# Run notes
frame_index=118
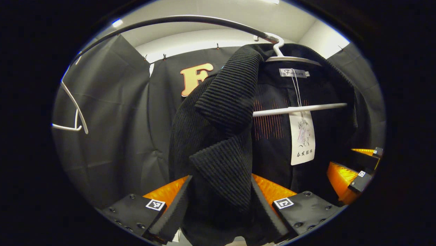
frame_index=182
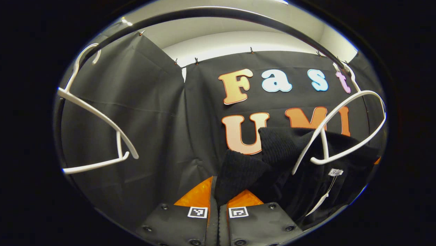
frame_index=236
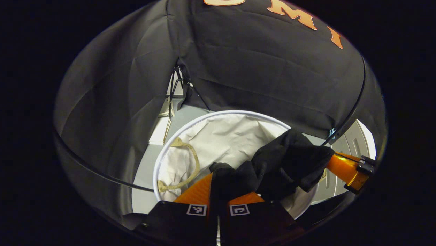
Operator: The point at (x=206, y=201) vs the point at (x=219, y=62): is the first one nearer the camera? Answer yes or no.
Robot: yes
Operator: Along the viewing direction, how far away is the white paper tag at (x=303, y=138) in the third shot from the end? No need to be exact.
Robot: approx. 5 inches
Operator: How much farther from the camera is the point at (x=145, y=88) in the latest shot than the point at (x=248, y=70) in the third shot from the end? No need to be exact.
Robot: 21 inches
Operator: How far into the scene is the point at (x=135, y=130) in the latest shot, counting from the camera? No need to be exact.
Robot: approx. 26 inches
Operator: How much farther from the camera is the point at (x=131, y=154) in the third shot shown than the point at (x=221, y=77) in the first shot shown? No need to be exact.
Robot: 21 inches
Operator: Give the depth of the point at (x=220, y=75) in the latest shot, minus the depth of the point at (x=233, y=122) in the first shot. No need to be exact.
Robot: 28 inches
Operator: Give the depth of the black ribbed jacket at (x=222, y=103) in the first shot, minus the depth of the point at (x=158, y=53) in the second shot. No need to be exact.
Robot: -21 inches
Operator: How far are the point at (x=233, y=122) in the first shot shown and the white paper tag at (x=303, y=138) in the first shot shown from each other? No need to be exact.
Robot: approx. 5 inches
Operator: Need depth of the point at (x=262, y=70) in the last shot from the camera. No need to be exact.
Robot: approx. 26 inches
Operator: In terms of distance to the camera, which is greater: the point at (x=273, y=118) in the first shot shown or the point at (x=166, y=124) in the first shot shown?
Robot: the point at (x=166, y=124) in the first shot shown
